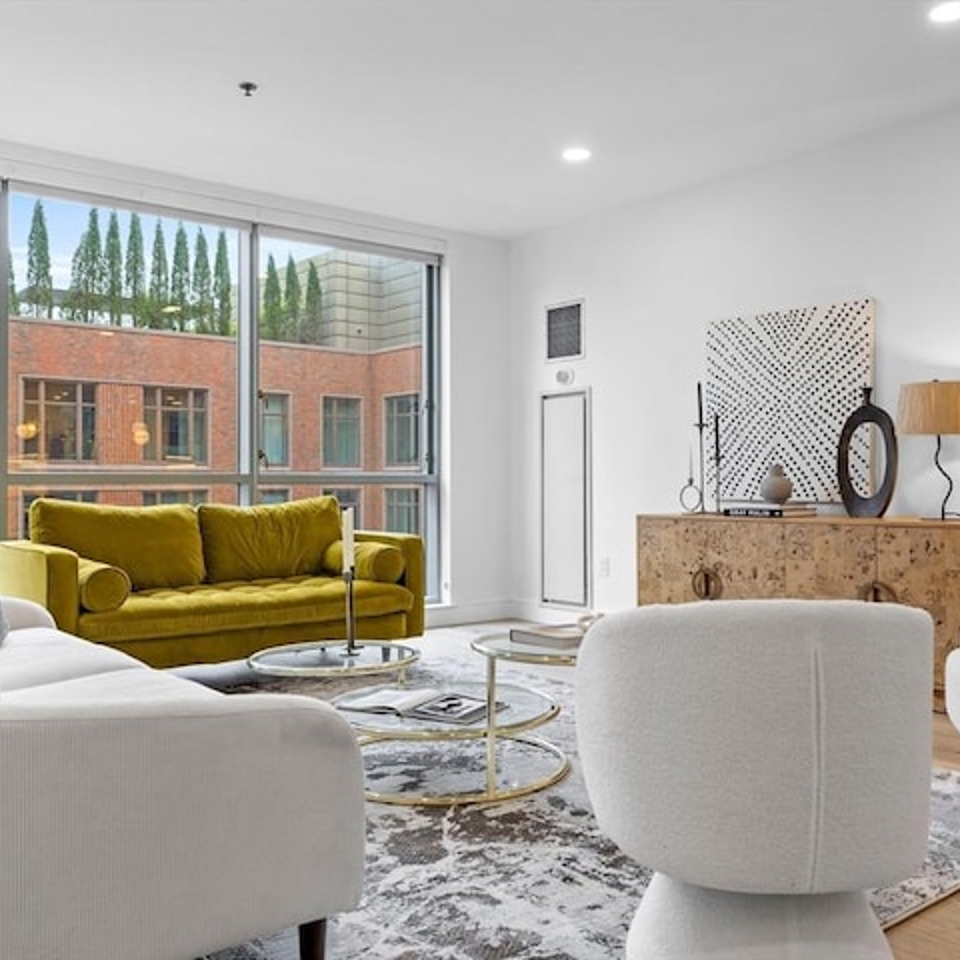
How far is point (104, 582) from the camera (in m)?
3.92
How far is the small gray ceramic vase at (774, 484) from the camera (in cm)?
490.2
